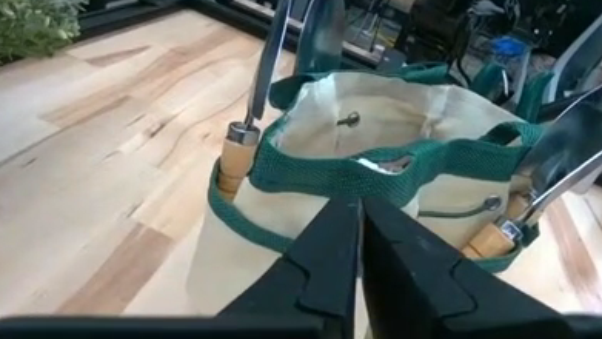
Tell me the distance from the camera to pixel [590, 211].
A: 63.8 centimetres
B: 38.3 centimetres
C: 23.1 centimetres
Answer:
A: 63.8 centimetres
Based on this photo, what's the distance between pixel [555, 259] and pixel [590, 211]?
A: 19.0 centimetres
B: 30.1 centimetres
C: 47.7 centimetres
D: 12.0 centimetres
Answer:
A: 19.0 centimetres
Quick check: how far is pixel [136, 193] from pixel [142, 20]?
A: 39.2 centimetres
B: 75.6 centimetres
Answer:
A: 39.2 centimetres
Measure how much further back pixel [20, 90] is relative to pixel [136, 193].
A: 11.2 centimetres
B: 6.3 centimetres
Answer:
B: 6.3 centimetres
Give an estimate of the distance between pixel [470, 295] and pixel [137, 265].
A: 15.1 centimetres
B: 28.2 centimetres
C: 52.4 centimetres
D: 8.1 centimetres
Answer:
B: 28.2 centimetres
Which has more distance from the camera: pixel [142, 20] or pixel [137, 265]?
A: pixel [137, 265]
B: pixel [142, 20]
Answer:
B: pixel [142, 20]
